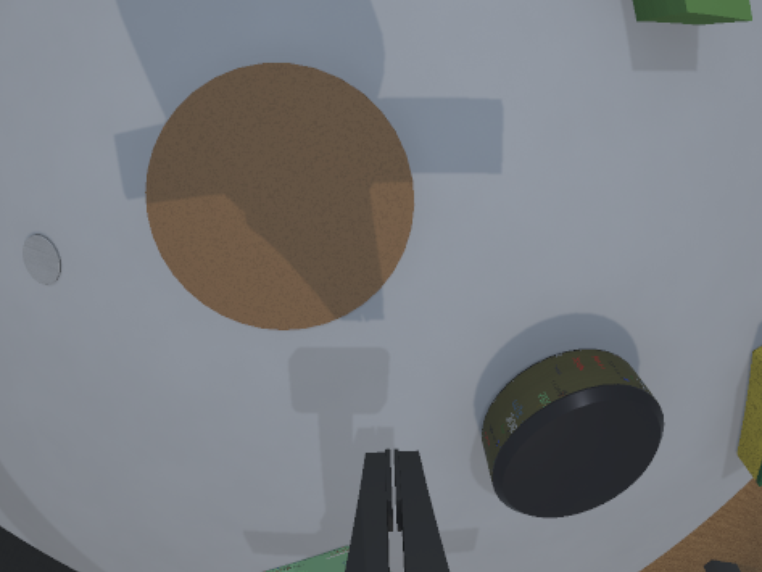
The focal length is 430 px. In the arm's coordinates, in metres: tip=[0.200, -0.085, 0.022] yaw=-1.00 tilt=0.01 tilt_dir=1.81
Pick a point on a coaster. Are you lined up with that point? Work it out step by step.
Coaster: at (279, 195)
Going straight down, the gripper lands at: (389, 364)
Error right in the picture ≈ -0.036 m
Error up in the picture ≈ 0.075 m
Picture right, in the arm's axes = (cos(yaw), sin(yaw)) = (cos(-1.00), sin(-1.00)) = (0.540, -0.841)
Picture up, in the arm's axes = (-sin(yaw), cos(yaw)) = (0.841, 0.540)
Move = error right * picture right + error up * picture up = -0.036 * (0.540, -0.841) + 0.075 * (0.841, 0.540) = (0.044, 0.071) m
Target = tip + move = (0.200, -0.085) + (0.044, 0.071) = (0.244, -0.014) m
Distance to move = sqrt(0.044^2 + 0.071^2) = 0.084 m
Lined up (within 0.02 m)? 0.084 >= 0.02, so no
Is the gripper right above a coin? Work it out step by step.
Coin: at (42, 258)
Going straight down, the gripper lands at: (389, 364)
Error right in the picture ≈ -0.157 m
Error up in the picture ≈ 0.061 m
Picture right, in the arm's axes = (cos(yaw), sin(yaw)) = (cos(-1.00), sin(-1.00)) = (0.540, -0.841)
Picture up, in the arm's axes = (-sin(yaw), cos(yaw)) = (0.841, 0.540)
Move = error right * picture right + error up * picture up = -0.157 * (0.540, -0.841) + 0.061 * (0.841, 0.540) = (-0.033, 0.165) m
Target = tip + move = (0.200, -0.085) + (-0.033, 0.165) = (0.167, 0.080) m
Distance to move = sqrt((-0.033)^2 + 0.165^2) = 0.168 m
Lined up (within 0.02 m)? 0.168 >= 0.02, so no
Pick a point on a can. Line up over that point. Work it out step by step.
Can: at (571, 434)
Going straight down, the gripper lands at: (389, 364)
Error right in the picture ≈ 0.073 m
Error up in the picture ≈ -0.015 m
Picture right, in the arm's axes = (cos(yaw), sin(yaw)) = (cos(-1.00), sin(-1.00)) = (0.540, -0.841)
Picture up, in the arm's axes = (-sin(yaw), cos(yaw)) = (0.841, 0.540)
Move = error right * picture right + error up * picture up = 0.073 * (0.540, -0.841) + (-0.015) * (0.841, 0.540) = (0.027, -0.069) m
Target = tip + move = (0.200, -0.085) + (0.027, -0.069) = (0.227, -0.154) m
Distance to move = sqrt(0.027^2 + (-0.069)^2) = 0.074 m
Lined up before moving (within 0.02 m)? 0.074 >= 0.02, so no
